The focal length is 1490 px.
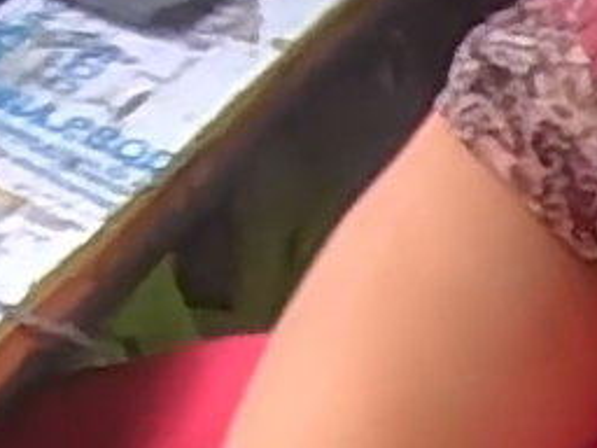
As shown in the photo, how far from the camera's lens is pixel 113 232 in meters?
0.535

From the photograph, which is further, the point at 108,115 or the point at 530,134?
the point at 108,115

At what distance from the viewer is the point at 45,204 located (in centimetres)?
53.9

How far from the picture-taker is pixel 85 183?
55.0cm

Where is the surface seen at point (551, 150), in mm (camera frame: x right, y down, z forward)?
(58, -17, 347)

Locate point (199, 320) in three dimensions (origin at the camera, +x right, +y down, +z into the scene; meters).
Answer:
(-0.073, 0.071, 1.093)

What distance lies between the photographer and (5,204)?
0.536m

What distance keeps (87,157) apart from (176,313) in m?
0.513

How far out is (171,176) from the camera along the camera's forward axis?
555mm

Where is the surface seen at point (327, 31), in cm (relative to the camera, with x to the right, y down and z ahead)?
(1.3, -8.3, 64.4)

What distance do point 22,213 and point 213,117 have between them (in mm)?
90

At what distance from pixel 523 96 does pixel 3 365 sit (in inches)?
8.89

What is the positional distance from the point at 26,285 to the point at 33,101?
10.4 cm

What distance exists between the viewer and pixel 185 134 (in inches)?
22.83

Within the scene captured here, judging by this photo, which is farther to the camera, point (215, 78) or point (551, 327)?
point (215, 78)

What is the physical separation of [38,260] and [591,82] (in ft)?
0.800

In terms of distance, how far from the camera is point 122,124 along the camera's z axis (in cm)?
57.7

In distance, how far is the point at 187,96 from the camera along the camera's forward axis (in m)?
0.597

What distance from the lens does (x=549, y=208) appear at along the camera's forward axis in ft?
1.155

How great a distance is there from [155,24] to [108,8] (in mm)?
22
